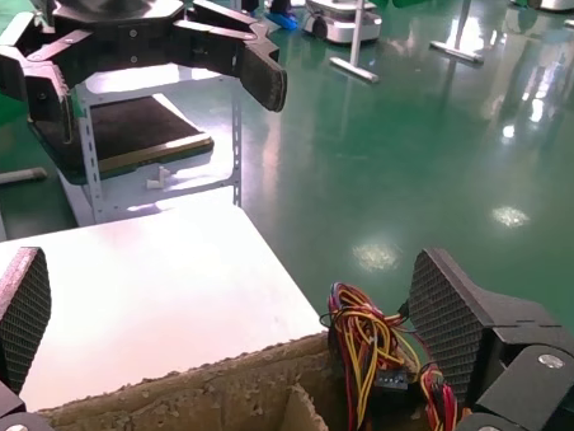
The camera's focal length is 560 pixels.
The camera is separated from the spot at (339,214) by 8.2 feet.
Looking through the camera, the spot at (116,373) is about 2.5 feet away.
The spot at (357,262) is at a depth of 7.2 feet.
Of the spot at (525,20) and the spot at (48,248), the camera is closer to the spot at (48,248).
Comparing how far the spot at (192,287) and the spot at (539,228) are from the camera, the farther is the spot at (539,228).
